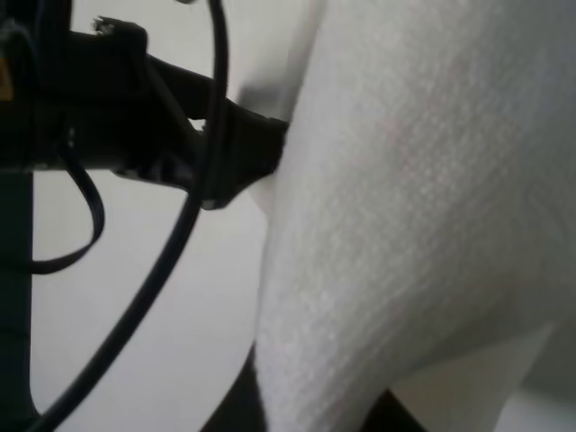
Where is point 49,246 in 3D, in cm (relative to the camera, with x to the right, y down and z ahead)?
(-27.7, 3.1, 63.9)

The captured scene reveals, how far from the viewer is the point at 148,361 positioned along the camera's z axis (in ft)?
1.586

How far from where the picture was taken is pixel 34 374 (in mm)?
700

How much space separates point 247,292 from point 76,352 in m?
0.312

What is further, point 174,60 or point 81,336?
point 81,336

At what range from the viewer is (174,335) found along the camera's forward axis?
0.452 m

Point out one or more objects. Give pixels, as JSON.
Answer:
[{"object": "cloth", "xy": [405, 226]}, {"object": "looping cable", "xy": [184, 226]}]

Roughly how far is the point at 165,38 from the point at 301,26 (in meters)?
0.154

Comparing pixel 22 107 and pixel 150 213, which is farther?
pixel 150 213

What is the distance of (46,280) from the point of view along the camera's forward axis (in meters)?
0.653

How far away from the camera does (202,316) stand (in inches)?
16.55

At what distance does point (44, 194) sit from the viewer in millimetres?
639

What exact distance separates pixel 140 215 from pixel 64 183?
165 millimetres

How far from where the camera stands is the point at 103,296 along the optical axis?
543 millimetres

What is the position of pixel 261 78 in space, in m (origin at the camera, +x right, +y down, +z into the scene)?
(-0.016, -0.092, 0.355)

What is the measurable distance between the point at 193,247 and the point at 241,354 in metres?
0.092

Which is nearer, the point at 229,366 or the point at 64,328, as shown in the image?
the point at 229,366

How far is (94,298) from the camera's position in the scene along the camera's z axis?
55.8 cm
